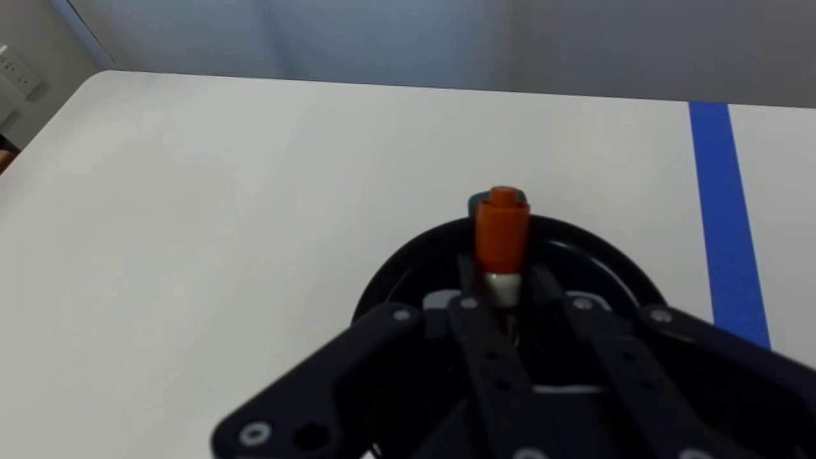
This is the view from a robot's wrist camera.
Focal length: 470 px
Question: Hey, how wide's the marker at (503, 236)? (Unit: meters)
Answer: 0.017 meters

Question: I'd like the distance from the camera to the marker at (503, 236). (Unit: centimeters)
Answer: 15.5 centimeters

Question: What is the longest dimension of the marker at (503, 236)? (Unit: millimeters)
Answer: 40 millimeters

